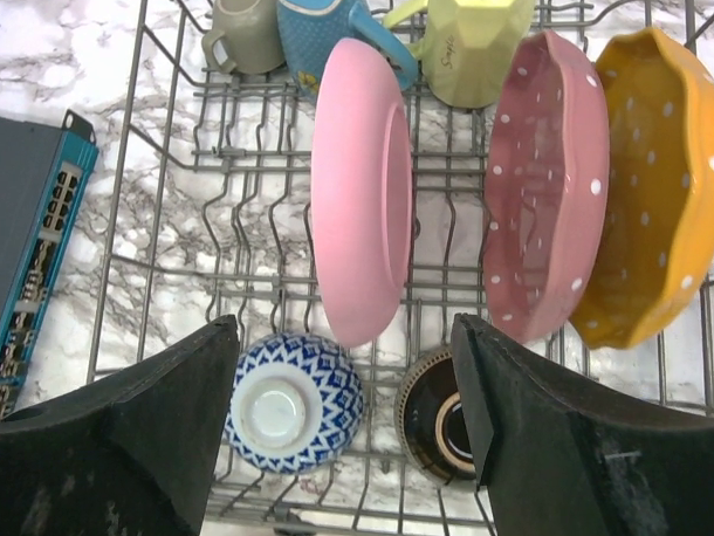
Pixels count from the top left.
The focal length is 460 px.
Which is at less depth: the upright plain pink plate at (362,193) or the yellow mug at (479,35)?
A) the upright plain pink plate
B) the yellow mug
A) the upright plain pink plate
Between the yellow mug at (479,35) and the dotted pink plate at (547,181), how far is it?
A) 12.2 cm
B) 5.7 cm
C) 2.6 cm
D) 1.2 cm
A) 12.2 cm
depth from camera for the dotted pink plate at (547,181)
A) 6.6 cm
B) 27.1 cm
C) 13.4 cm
B) 27.1 cm
